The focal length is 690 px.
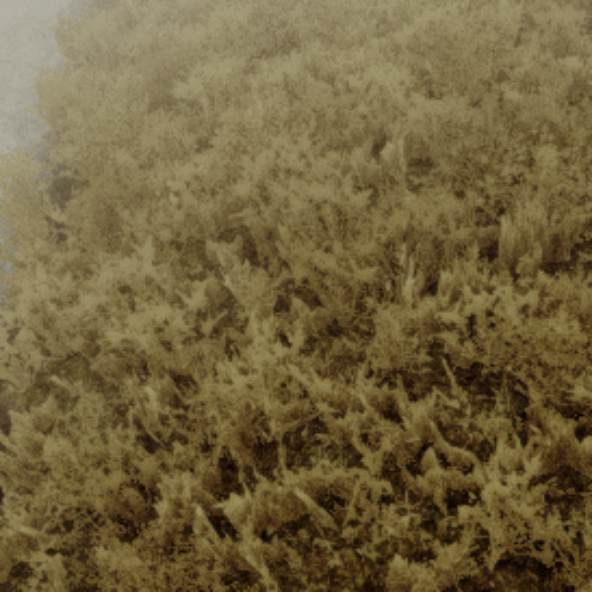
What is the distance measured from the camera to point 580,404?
3537 mm

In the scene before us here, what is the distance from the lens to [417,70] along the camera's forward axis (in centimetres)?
577

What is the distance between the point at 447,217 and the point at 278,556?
2090 mm

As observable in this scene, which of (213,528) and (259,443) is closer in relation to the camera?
(213,528)

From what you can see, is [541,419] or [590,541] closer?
[590,541]

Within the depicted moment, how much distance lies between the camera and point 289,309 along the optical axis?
460 cm

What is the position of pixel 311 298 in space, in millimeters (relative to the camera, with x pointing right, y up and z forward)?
(77, -7, 4629)

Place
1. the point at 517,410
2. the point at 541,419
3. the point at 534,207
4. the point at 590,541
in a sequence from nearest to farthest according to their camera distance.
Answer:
1. the point at 590,541
2. the point at 541,419
3. the point at 517,410
4. the point at 534,207

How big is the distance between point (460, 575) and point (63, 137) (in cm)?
443

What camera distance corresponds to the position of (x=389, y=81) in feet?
17.5

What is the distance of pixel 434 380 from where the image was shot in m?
4.00

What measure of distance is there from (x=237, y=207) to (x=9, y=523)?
2.72 metres

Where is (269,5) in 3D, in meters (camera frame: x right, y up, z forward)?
(-0.29, 2.89, 6.79)

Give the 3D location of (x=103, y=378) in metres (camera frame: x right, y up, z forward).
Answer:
(-1.29, -0.54, 4.50)

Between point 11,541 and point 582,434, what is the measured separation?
294 centimetres

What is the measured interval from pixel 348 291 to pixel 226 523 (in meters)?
1.55

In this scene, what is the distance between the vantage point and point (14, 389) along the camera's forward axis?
14.2ft

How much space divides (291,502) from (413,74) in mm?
3700

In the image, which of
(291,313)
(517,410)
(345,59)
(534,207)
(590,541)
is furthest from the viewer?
(345,59)

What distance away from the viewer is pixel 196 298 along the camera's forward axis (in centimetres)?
402

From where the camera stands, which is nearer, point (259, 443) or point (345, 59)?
point (259, 443)

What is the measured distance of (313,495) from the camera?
140 inches

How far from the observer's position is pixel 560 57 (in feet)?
19.3
